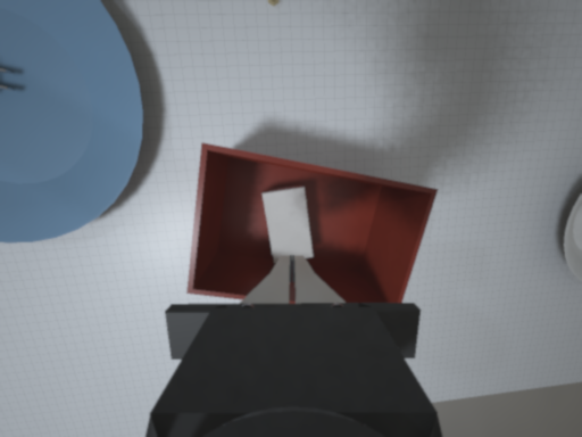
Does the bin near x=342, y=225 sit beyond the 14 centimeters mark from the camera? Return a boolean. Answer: True
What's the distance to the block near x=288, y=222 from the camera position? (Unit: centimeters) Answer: 20.8
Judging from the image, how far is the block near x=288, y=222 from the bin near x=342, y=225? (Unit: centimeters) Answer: 6.8
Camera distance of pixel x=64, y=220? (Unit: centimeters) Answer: 20.1
